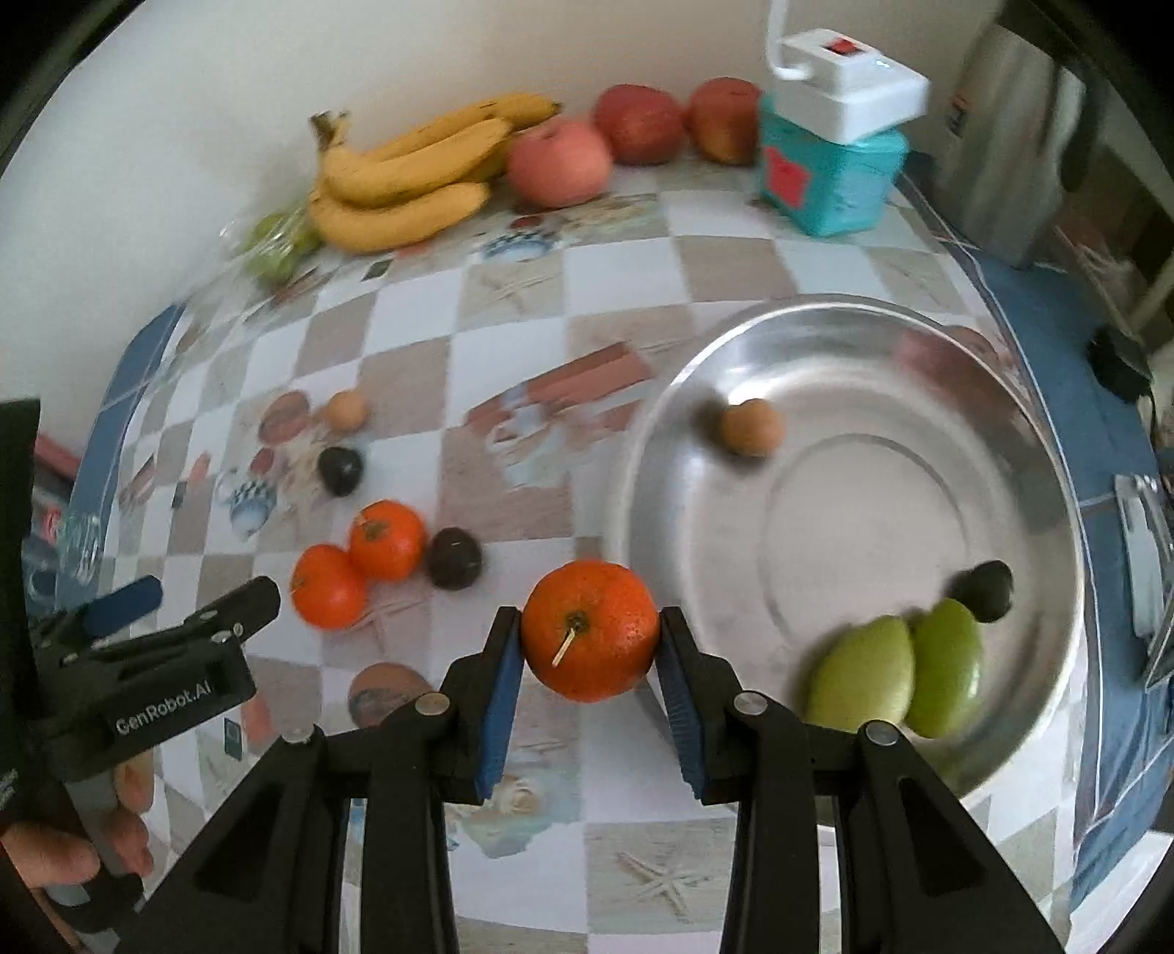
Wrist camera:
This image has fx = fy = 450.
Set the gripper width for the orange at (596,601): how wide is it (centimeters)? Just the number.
3.4
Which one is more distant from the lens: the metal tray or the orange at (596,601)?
metal tray
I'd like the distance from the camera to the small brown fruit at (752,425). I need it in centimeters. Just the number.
17.7
